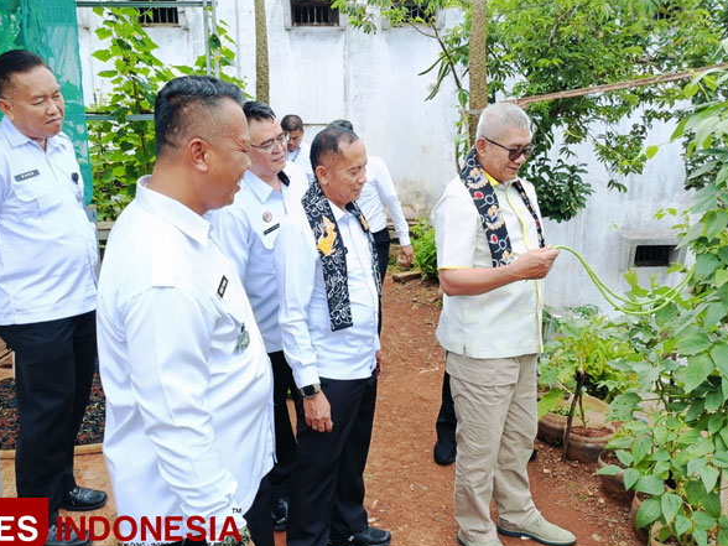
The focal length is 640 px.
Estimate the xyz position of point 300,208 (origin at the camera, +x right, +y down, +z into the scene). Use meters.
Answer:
(-0.25, -0.25, 2.52)

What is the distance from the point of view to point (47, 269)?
2.67m

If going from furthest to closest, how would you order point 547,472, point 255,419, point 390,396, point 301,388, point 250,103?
point 390,396, point 547,472, point 250,103, point 301,388, point 255,419

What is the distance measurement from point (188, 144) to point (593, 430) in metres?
3.21

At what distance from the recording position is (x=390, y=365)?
17.8 ft

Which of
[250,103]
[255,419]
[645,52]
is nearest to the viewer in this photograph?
[255,419]

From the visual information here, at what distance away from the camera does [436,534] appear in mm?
3131

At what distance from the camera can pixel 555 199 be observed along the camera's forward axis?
5951 millimetres

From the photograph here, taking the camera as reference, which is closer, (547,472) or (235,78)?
(547,472)

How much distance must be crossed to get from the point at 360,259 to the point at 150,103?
335cm

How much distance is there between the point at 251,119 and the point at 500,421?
66.8 inches

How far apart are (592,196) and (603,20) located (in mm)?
3045

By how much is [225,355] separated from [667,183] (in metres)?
7.66

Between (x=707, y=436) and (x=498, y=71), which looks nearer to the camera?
(x=707, y=436)

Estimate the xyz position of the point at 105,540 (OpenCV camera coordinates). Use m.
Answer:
(-1.18, 1.22, 2.90)

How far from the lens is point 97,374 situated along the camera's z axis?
4.94 metres

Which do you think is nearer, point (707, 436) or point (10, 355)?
point (707, 436)

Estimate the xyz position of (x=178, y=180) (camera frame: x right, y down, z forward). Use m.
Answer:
(-0.45, -0.23, 1.56)

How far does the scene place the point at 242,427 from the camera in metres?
1.65

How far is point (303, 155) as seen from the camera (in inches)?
206

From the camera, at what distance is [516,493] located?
305 cm

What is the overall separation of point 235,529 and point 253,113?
1.84 metres

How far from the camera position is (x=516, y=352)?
2.73 m
